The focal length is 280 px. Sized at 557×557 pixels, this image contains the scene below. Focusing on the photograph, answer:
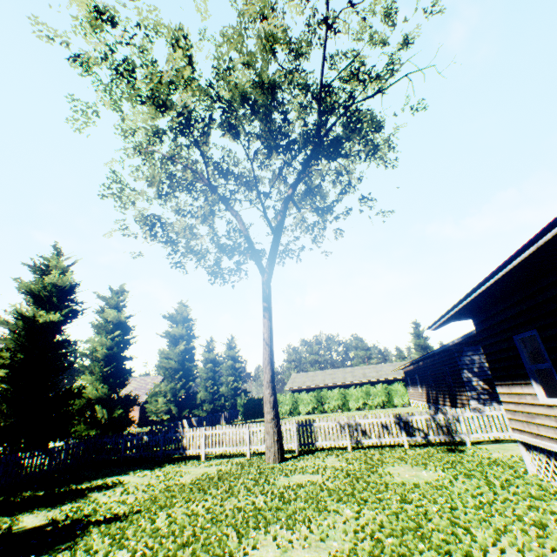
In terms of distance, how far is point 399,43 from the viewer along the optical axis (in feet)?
46.7

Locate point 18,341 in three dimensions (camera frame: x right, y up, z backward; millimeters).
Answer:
(-13577, -3298, -14555)

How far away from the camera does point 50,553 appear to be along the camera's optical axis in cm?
571

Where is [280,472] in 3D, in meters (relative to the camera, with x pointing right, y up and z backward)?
(0.08, -6.89, -9.91)

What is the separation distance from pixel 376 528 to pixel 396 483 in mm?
3019

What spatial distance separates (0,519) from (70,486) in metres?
3.37

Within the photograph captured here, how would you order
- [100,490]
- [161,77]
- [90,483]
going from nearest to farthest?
[100,490]
[90,483]
[161,77]

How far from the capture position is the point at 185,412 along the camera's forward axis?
27.0 metres

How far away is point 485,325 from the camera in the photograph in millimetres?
8625

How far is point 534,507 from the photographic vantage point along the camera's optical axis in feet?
18.6

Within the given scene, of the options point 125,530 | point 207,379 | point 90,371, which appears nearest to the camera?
point 125,530

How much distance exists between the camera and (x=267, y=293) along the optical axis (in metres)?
14.5

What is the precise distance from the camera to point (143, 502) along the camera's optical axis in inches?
326

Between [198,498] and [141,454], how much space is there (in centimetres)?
904

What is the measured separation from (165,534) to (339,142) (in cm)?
1681

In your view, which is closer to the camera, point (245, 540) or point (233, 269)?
point (245, 540)

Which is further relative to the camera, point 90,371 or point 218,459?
point 90,371

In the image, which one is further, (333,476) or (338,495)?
(333,476)

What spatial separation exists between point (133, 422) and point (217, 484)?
15342 millimetres

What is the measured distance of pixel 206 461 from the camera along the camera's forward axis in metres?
14.2

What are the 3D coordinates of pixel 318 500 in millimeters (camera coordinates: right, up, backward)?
(1019, -5598, -7012)

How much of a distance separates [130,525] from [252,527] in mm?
3135

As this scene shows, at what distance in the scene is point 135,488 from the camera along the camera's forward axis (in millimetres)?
9766
